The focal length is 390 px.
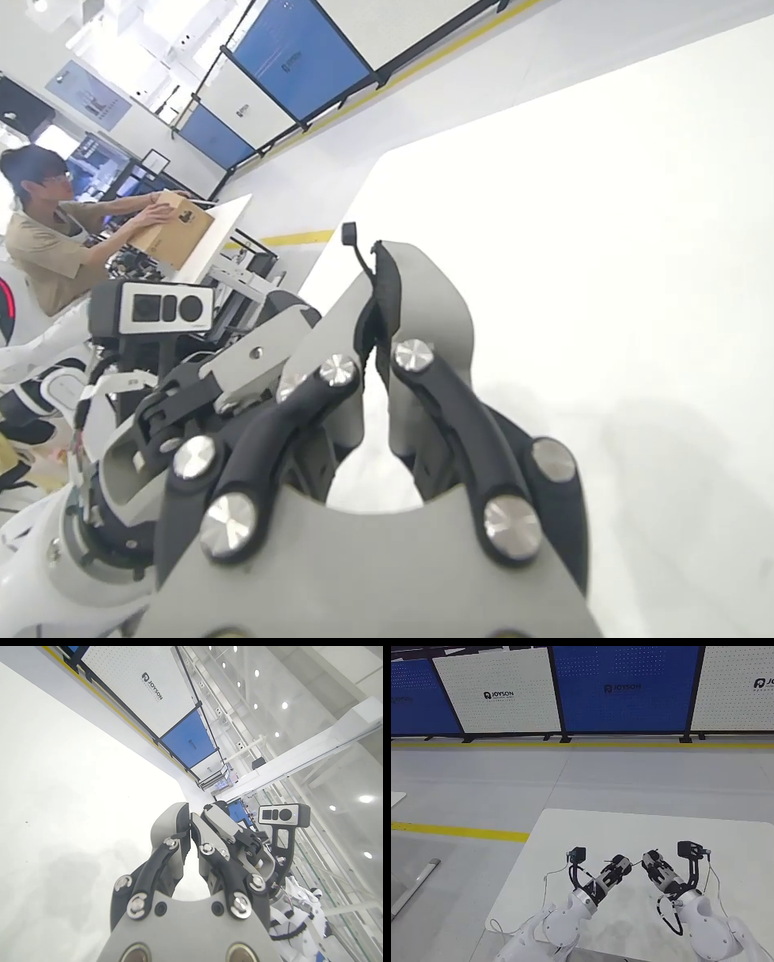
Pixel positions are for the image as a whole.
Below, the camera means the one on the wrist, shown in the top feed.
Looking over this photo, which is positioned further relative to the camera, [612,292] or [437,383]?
[612,292]

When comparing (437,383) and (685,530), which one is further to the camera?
(685,530)

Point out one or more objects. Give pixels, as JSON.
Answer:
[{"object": "thin black zip tie", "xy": [351, 234]}]

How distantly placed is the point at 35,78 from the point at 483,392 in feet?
17.808

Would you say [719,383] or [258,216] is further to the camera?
[258,216]

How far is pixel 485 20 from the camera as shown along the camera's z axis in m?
2.003

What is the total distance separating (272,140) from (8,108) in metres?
2.781

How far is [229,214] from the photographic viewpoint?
1484 millimetres

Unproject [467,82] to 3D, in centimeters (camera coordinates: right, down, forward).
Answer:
(45.1, -129.2, 184.3)

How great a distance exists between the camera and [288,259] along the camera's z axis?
7.513 feet

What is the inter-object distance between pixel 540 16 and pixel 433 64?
0.730 metres

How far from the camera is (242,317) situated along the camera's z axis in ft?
7.517

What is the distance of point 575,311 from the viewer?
286 millimetres

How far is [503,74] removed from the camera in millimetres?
1652

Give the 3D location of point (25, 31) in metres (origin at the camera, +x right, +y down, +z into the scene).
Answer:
(-3.599, -2.852, 3.232)

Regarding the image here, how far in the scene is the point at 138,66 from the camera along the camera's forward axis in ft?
13.895

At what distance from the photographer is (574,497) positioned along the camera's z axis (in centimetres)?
6.9

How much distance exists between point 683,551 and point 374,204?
527mm
